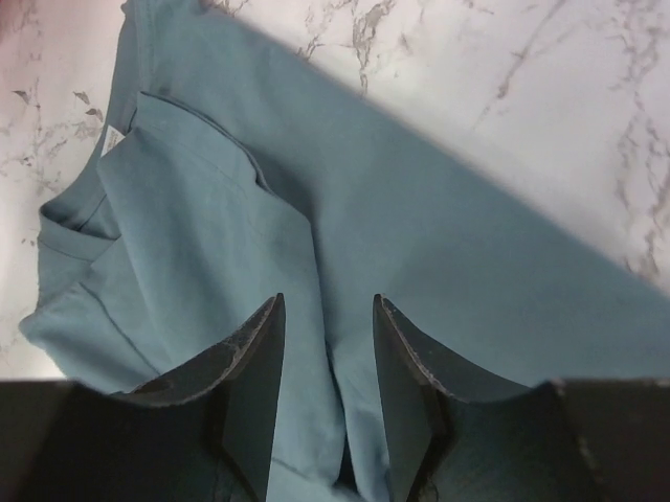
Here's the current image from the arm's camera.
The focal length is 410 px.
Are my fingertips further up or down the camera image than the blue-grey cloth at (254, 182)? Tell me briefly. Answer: The fingertips are further down in the camera image.
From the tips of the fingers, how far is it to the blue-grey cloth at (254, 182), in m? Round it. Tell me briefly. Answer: The blue-grey cloth is 0.10 m away.
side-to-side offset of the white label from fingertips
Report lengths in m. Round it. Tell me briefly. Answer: Estimate: 0.14 m to the left.
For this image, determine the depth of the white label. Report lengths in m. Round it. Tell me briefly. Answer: I'd say 0.27 m.
